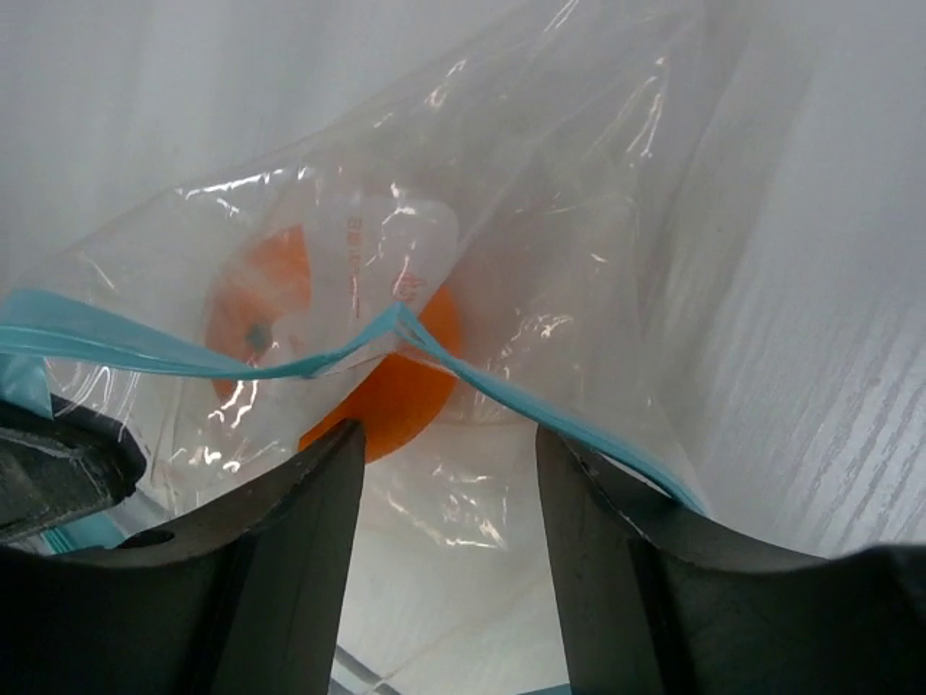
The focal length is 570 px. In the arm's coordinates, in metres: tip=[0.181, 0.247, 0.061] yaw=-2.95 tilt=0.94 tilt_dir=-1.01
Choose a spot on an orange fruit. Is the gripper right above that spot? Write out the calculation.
Orange fruit: at (392, 398)
Going straight down, the gripper lands at: (514, 409)
Offset right in the image ≈ -0.017 m
Offset up in the image ≈ 0.007 m
Image right, in the arm's axes = (cos(yaw), sin(yaw)) = (cos(-2.95), sin(-2.95)) = (-0.982, -0.190)
Image up, in the arm's axes = (-sin(yaw), cos(yaw)) = (0.190, -0.982)
Move = offset right × image right + offset up × image up = -0.017 × (-0.982, -0.190) + 0.007 × (0.190, -0.982) = (0.018, -0.004) m
New position = tip + move = (0.181, 0.247) + (0.018, -0.004) = (0.199, 0.243) m
Distance to move = √(0.018² + (-0.004)²) = 0.018 m
Lined up (within 0.02 m)? 0.018 < 0.02, so yes
